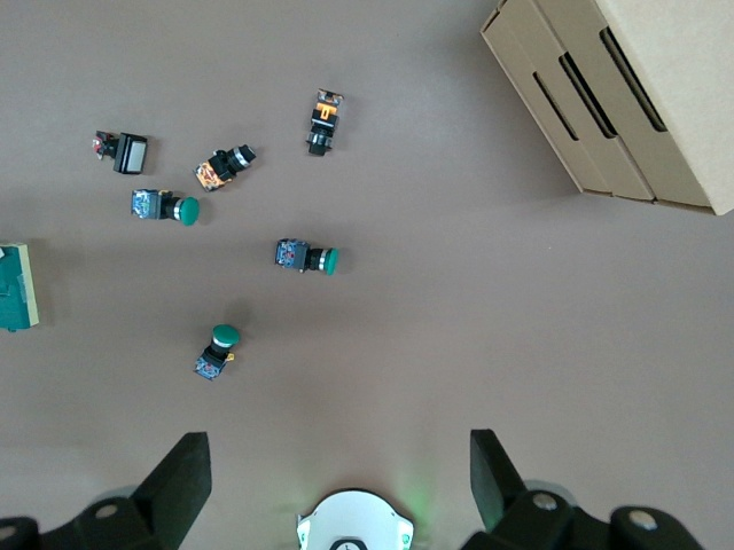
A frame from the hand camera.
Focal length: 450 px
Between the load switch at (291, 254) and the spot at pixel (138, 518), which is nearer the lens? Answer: The spot at pixel (138, 518) sits closer.
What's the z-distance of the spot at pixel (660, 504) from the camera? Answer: Depth: 69.3 cm.
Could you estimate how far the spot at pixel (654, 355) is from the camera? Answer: The camera is 63.1 cm from the spot at pixel (654, 355).
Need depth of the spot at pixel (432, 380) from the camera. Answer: That's 65.5 cm.
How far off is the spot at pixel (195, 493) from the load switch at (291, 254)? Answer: 46.2 cm or so.
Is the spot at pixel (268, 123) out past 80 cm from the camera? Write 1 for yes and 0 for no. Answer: 0
